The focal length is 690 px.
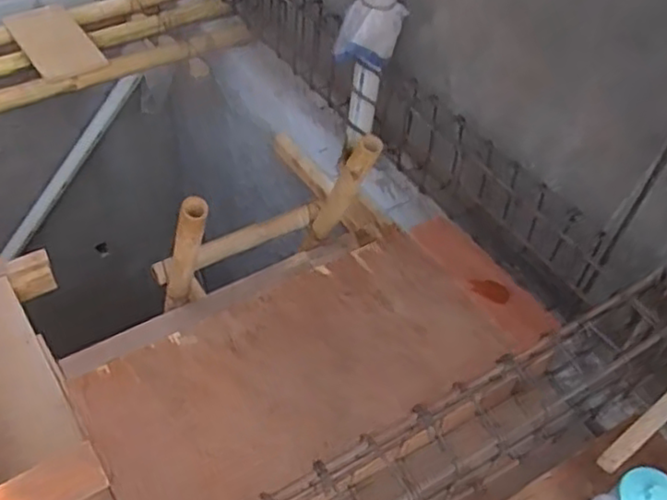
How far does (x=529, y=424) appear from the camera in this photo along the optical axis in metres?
1.274

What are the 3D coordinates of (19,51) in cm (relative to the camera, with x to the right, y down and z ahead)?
(-119.0, -75.4, 262.8)

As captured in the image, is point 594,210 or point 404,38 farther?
point 404,38

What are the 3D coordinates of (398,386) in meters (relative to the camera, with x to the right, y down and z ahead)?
(0.146, 0.309, 1.563)

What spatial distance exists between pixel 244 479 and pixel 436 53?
1318 millimetres

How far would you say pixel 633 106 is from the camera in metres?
1.510

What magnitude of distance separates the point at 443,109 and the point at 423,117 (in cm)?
8.6

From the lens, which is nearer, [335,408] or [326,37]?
[335,408]

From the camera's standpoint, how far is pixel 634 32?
1453 millimetres

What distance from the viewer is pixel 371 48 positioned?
195.0 centimetres

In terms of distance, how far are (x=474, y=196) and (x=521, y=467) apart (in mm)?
785

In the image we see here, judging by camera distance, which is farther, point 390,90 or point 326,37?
point 326,37

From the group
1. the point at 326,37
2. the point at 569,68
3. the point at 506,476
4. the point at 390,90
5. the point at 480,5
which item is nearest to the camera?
the point at 506,476

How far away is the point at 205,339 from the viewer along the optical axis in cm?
159.8

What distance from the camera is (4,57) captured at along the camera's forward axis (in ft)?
8.559

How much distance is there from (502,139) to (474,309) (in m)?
0.471

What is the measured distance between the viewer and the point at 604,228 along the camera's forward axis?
1.652 metres

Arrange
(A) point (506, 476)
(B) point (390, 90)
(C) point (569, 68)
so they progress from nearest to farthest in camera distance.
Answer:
(A) point (506, 476) → (C) point (569, 68) → (B) point (390, 90)

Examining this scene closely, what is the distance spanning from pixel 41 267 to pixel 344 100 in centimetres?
109.0

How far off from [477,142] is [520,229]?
0.885ft

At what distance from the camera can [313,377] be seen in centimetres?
158.3

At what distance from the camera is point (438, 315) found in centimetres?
176.8

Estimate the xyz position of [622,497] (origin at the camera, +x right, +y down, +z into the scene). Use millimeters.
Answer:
(539, 463, 1294)
